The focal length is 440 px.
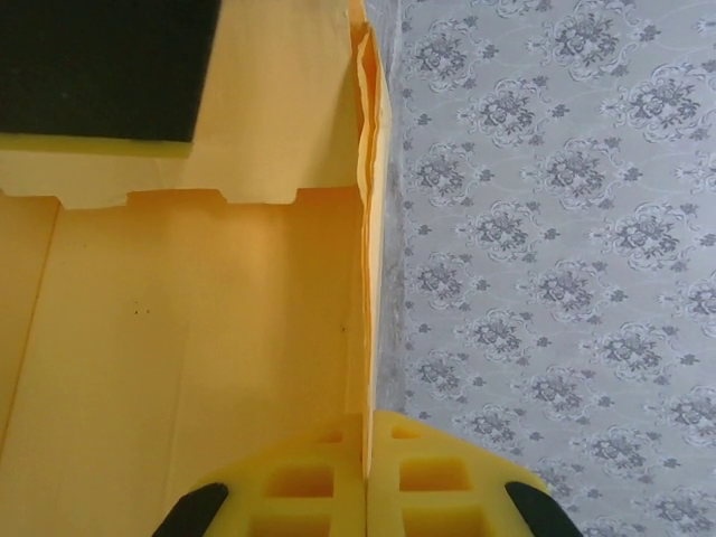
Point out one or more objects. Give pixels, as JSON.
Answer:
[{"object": "side wall", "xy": [374, 168]}]

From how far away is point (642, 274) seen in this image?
412mm

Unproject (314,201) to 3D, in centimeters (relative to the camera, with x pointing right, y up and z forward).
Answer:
(-1.3, 1.9, 12.5)

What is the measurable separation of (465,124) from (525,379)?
0.923 ft

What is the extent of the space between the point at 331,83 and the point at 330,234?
1.88 inches

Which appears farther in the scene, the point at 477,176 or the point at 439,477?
the point at 477,176

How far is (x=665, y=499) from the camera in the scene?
1.495ft

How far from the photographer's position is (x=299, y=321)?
0.124 meters

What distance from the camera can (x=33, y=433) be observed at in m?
0.117

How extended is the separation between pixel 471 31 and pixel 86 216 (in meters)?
0.403

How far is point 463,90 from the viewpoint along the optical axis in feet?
1.413

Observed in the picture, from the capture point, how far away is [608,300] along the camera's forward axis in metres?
0.429

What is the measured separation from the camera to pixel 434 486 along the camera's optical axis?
0.240ft

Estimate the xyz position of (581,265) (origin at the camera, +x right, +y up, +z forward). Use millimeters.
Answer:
(220, 3, 431)

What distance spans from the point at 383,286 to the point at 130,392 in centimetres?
30.0

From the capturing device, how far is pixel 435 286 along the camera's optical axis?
19.41 inches

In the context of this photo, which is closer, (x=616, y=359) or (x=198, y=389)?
(x=198, y=389)

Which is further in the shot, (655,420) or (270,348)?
(655,420)
